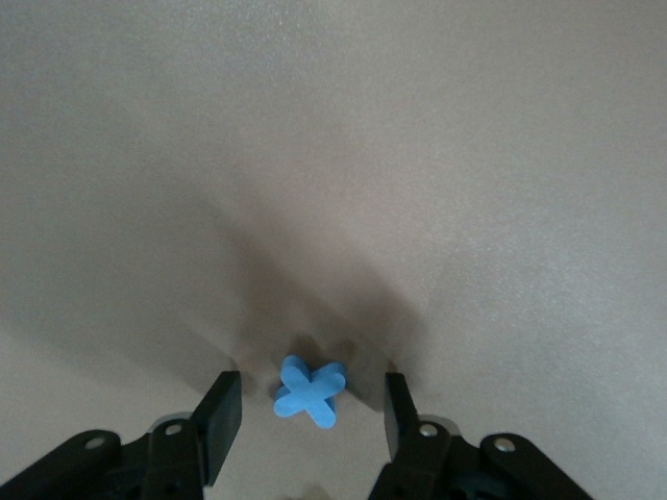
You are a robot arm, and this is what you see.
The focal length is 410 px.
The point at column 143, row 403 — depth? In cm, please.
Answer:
15.7 cm
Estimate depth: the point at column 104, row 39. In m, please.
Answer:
0.126 m
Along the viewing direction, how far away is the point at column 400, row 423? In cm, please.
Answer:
12.3 cm
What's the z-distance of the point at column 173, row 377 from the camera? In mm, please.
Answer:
154 mm
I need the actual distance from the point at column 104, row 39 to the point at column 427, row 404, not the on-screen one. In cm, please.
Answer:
16.8 cm
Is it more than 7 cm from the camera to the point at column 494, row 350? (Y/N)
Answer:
Y
